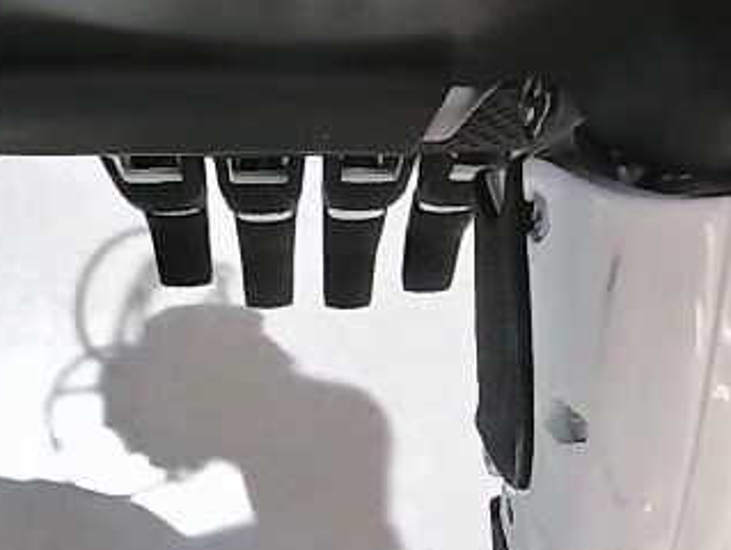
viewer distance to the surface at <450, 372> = 54.4 cm.
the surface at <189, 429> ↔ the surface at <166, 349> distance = 5.8 cm.
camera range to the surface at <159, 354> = 50.1 cm.
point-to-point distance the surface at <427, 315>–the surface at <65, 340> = 25.4 cm.
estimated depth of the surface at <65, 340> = 48.9 cm.
